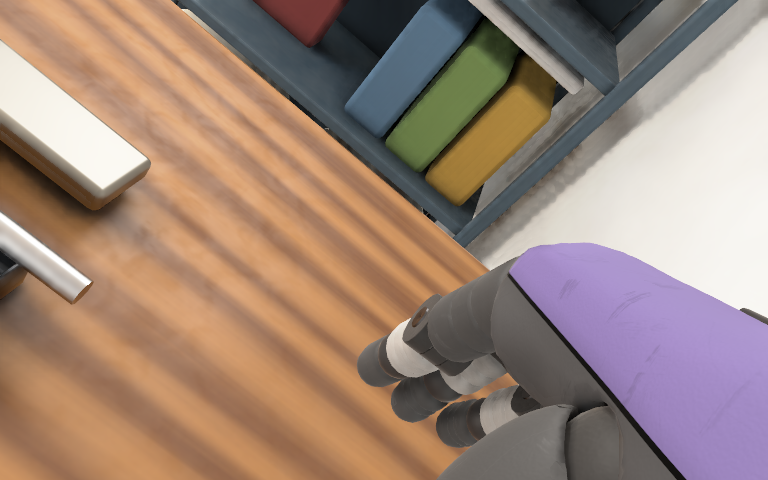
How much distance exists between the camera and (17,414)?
32.6cm

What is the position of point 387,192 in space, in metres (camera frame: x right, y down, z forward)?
(0.004, -0.050, 0.679)

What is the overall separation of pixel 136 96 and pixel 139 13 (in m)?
0.12

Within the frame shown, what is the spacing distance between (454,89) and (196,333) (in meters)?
0.92

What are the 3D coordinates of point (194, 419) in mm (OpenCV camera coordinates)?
(-112, 106, 383)

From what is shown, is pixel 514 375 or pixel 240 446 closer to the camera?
pixel 514 375

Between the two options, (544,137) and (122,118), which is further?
(544,137)

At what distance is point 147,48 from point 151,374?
0.33 metres

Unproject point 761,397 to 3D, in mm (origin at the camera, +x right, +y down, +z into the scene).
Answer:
(37, 15, 63)

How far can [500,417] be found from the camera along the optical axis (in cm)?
18.3

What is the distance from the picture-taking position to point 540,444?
0.08 metres

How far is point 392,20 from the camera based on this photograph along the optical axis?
5.108ft

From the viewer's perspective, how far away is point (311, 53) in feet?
4.59

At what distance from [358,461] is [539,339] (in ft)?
1.19

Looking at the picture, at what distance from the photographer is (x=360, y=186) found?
0.65 metres

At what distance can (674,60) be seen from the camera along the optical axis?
119.9cm

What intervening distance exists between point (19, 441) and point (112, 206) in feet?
0.58

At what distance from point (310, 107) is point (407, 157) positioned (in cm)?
22.1

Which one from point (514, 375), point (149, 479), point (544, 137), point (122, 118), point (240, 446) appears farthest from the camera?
point (544, 137)

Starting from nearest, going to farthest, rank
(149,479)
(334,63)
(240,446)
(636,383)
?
1. (636,383)
2. (149,479)
3. (240,446)
4. (334,63)

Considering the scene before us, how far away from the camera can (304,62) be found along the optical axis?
4.443ft

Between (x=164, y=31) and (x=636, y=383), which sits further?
(x=164, y=31)

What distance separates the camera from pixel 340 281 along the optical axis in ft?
1.78
